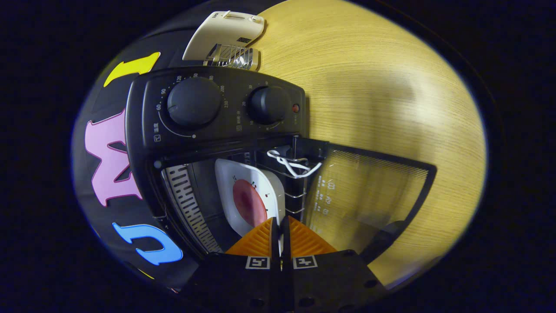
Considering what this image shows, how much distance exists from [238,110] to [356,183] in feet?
0.482

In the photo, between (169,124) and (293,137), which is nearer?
(169,124)

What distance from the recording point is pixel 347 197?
0.486ft

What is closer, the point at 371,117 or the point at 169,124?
the point at 169,124

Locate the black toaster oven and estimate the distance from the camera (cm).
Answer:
[217,113], 8.5 cm

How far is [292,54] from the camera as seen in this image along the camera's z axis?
0.520ft

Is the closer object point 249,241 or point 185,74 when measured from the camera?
point 185,74

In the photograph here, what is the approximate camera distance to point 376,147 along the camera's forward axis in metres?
0.124

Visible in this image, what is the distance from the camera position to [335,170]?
0.156 metres

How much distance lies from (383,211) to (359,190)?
0.155 ft

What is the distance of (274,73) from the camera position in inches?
7.30

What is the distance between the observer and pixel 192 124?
72mm

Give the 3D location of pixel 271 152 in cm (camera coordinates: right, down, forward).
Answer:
(-1.0, -0.7, 13.9)

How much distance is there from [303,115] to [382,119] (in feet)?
0.294

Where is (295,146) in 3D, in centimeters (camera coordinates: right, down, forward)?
(1.4, -1.4, 14.1)

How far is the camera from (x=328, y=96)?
5.80 inches

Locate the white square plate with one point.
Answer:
(243, 195)

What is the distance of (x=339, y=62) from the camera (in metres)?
0.126

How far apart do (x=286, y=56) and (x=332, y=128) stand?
0.519 ft
